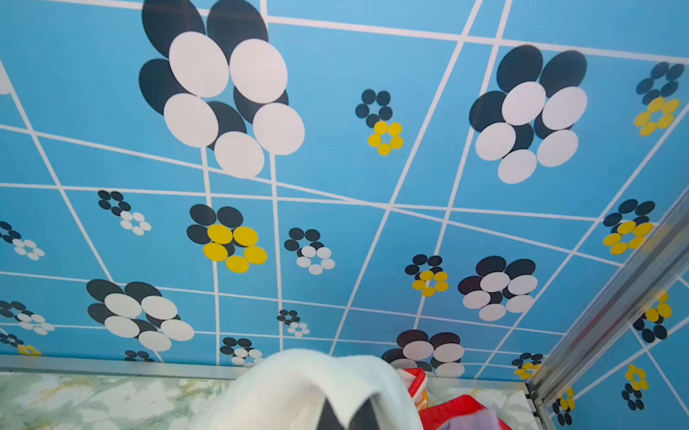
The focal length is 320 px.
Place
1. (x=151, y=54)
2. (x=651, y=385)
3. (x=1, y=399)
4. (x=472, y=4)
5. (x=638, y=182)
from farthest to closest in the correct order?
(x=1, y=399), (x=651, y=385), (x=638, y=182), (x=151, y=54), (x=472, y=4)

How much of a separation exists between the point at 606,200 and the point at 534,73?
18.8 centimetres

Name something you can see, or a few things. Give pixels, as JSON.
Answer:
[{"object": "cloth", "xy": [280, 422]}]

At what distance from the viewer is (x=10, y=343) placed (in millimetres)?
564

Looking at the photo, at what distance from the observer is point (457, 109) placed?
0.325m

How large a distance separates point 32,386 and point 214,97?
0.578m

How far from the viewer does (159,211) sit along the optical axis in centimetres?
40.3

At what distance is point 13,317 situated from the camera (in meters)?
0.525

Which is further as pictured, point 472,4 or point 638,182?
point 638,182

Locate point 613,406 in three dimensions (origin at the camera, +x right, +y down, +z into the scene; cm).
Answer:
(40.8, 27.5, 48.7)

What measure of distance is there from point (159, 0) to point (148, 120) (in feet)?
0.361

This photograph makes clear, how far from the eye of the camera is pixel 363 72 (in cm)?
30.6

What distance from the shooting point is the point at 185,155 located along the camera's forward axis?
357 millimetres

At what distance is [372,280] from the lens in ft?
1.550

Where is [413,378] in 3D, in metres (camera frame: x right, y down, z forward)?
(0.126, 0.277, 0.575)

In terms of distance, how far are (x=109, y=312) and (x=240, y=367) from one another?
9.38 inches

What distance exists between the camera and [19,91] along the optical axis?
316 mm

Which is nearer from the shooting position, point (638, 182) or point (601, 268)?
point (638, 182)
